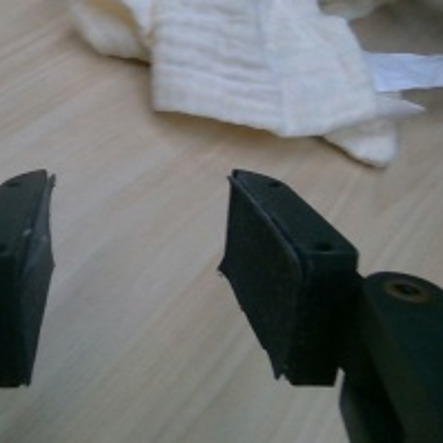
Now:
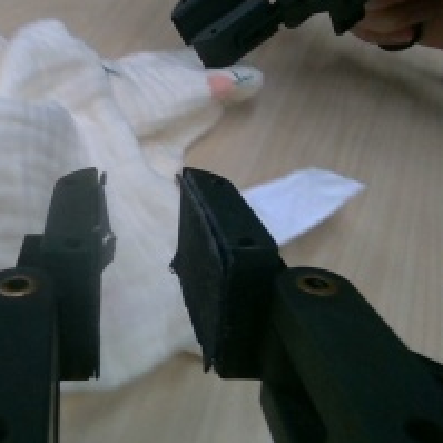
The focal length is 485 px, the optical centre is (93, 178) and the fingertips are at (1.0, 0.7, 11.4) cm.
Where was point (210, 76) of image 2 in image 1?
out of view
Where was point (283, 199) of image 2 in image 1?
[428, 65]
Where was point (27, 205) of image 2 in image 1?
out of view
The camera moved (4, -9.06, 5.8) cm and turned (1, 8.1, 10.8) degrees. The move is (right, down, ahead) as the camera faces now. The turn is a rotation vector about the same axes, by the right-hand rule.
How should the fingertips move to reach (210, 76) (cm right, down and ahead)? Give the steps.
In image 1: out of view, so can't triangulate
Estimated depth ~ 24.4 cm
Right of the camera = (x - centre x) * depth / focal length = (210 - 93) * 24.4 / 485 = 5.9 cm
Down from the camera = (y - centre y) * depth / focal length = (76 - 178) * 24.4 / 485 = -5.1 cm
From the fingertips = (right, down, depth) - fingertips = (5.9, -5.1, 24.4) - (1.0, 0.7, 11.4) = (4.9, -5.8, 13.0) cm
Between the fingers? no
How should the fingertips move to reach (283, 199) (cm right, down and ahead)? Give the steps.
In image 1: (428, 65)
Lens distortion: small
Corrected for the turn = (428, 65) rotated by (-1, -8.1, -10.8) degrees = (311, 33)
Disparity in y = 33 - 199 = -166 px
Pixels from centre = 33 - 178 = -145 px
Depth = (focal length * move down - pixels from centre * move ahead) / disparity = (485 * (-9.06) - (-145) * 5.8) / (-166) = (-4394.1 - (-841)) / (-166) = -3553.1 / (-166) = 21.4 cm
Right of the camera = (x - centre x) * depth / focal length = (283 - 93) * 21.4 / 485 = 8.4 cm
Down from the camera = (y - centre y) * depth / focal length = (199 - 178) * 21.4 / 485 = 0.9 cm
From the fingertips = (right, down, depth) - fingertips = (8.4, 0.9, 21.4) - (1.0, 0.7, 11.4) = (7.4, 0.2, 10.0) cm
Between the fingers? no
